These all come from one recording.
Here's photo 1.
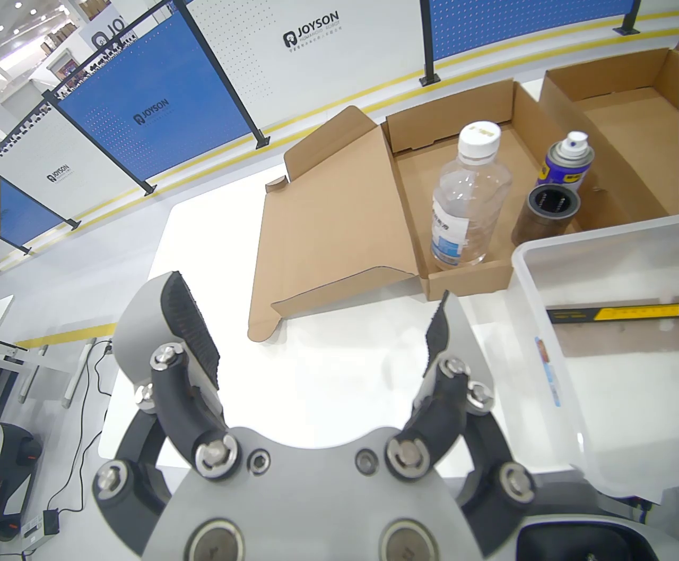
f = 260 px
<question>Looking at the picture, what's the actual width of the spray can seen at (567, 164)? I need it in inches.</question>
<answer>1.8</answer>
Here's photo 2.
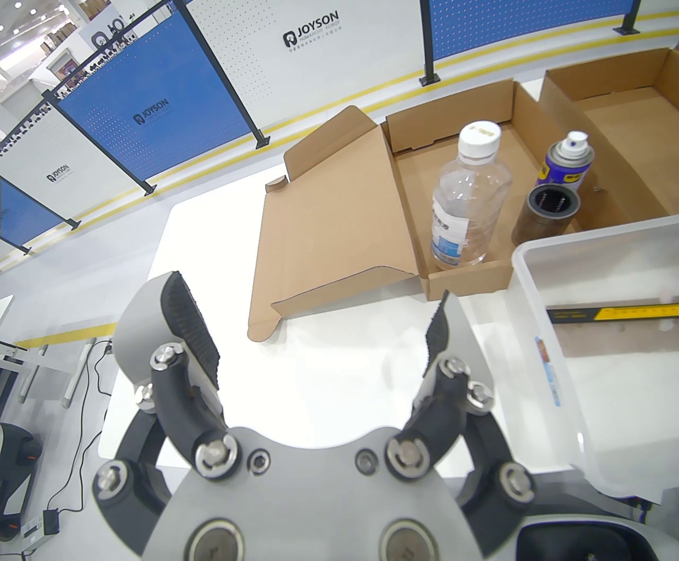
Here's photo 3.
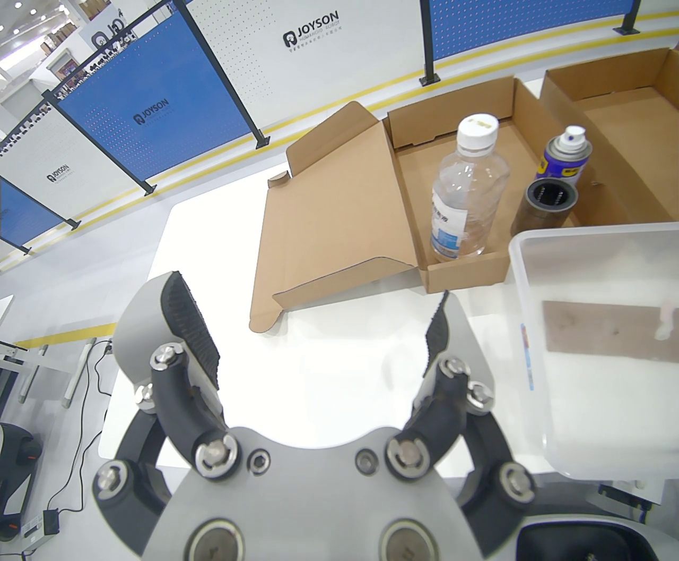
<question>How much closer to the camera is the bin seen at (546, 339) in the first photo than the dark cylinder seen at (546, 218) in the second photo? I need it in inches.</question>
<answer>2.4</answer>
